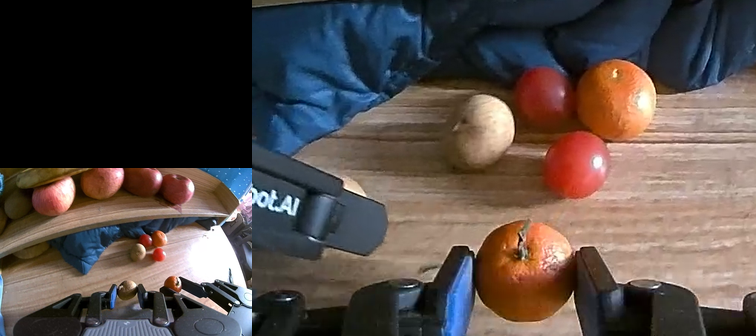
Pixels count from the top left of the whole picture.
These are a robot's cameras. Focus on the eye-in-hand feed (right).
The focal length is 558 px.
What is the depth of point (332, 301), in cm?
18.8
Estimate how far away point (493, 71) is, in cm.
24.0
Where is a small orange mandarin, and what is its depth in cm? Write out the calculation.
Pixel: (524, 271)
Edge pixels: (523, 323), (526, 220)
Apparent size = sqrt((526 - 523)^2 + (323 - 220)^2) = 103 px
Actual size: about 2.6 cm
Depth = focal length * actual size / apparent size = 558 * 2.6 / 103 = 14.1 cm
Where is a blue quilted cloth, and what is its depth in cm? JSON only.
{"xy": [340, 71], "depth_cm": 23.0}
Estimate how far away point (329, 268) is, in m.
0.197
